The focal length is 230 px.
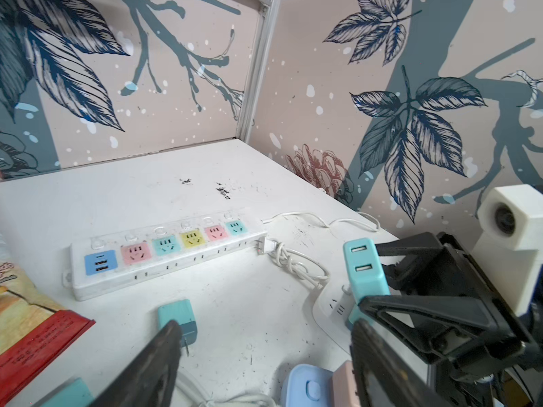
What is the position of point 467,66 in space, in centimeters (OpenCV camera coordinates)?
(40.8, -26.7, 48.3)

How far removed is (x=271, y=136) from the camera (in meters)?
0.841

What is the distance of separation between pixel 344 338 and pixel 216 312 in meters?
0.186

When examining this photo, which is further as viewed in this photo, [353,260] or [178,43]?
[178,43]

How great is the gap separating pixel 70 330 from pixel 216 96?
0.678m

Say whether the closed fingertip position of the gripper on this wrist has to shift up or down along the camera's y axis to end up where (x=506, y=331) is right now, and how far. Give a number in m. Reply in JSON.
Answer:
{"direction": "down", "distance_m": 0.031}

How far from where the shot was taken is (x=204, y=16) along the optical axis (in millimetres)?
578

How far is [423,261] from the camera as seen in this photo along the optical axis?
0.723 feet

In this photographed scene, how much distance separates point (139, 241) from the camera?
34.4cm

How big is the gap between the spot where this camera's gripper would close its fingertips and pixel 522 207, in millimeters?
171

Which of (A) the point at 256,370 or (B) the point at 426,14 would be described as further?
(B) the point at 426,14

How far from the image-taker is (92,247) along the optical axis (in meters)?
0.311

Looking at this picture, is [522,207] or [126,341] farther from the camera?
[126,341]

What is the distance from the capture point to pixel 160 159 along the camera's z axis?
0.592 m

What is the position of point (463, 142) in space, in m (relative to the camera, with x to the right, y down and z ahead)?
(0.437, -0.130, 0.532)

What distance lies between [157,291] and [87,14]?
1.610ft

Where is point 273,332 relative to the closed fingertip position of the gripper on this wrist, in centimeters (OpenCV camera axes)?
(0.6, 12.3, 23.6)

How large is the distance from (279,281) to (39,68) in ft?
1.834

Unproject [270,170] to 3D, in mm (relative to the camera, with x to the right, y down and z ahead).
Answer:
(-3, -99, 729)

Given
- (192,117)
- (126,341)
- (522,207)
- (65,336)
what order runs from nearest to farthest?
(522,207), (65,336), (126,341), (192,117)

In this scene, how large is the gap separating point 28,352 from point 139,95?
0.522 metres

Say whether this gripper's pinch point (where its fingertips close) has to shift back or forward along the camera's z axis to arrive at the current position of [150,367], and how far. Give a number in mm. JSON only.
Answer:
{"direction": "back", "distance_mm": 25}

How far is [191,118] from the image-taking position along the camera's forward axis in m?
0.701

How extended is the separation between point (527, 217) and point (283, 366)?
283 mm

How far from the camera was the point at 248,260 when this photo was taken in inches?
16.51

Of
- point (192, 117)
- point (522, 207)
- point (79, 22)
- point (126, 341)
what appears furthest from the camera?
point (192, 117)

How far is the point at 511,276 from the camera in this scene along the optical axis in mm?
172
